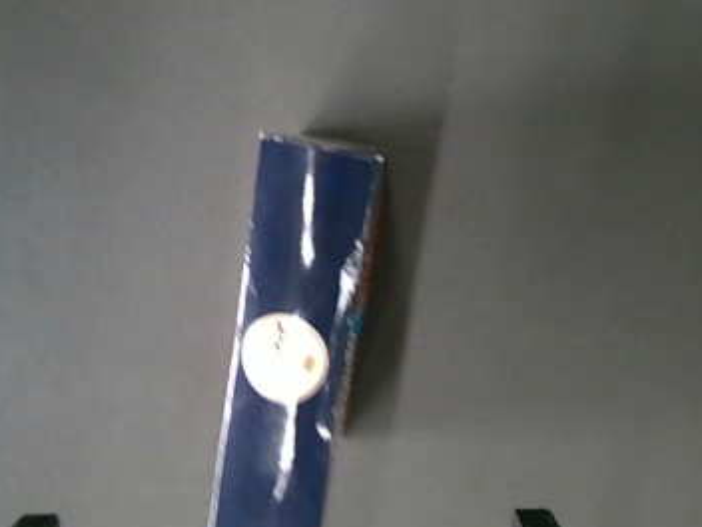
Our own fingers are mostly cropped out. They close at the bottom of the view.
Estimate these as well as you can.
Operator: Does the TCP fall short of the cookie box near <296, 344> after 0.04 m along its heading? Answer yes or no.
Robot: Yes
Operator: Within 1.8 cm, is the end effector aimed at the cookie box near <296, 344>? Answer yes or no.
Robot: Yes
